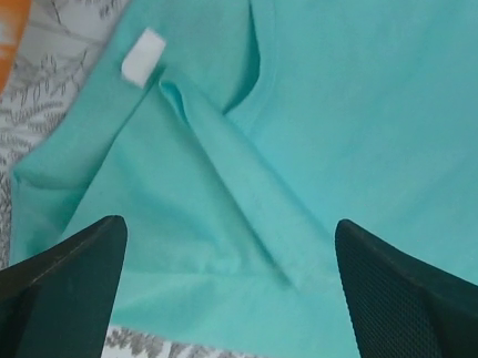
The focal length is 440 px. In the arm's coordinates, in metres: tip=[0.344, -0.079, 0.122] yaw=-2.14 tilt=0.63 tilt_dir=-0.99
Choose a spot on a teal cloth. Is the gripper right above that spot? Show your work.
Teal cloth: pixel (376, 65)
Going straight down, the gripper lands at: (176, 151)
Gap right in the image ≈ 0.119 m
Gap up in the image ≈ 0.045 m
Image right, in the arm's axes = (cos(yaw), sin(yaw)) = (cos(-2.14), sin(-2.14)) = (-0.539, -0.842)
Image up, in the arm's axes = (-sin(yaw), cos(yaw)) = (0.842, -0.539)
Move = gap right · image right + gap up · image up = 0.119 · (-0.539, -0.842) + 0.045 · (0.842, -0.539) = (-0.026, -0.124) m
Target = tip + move = (0.344, -0.079) + (-0.026, -0.124) = (0.318, -0.203) m
Distance to move = √((-0.026)² + (-0.124)²) = 0.127 m
Lined up (within 0.02 m)? 0.127 ≥ 0.02, so no
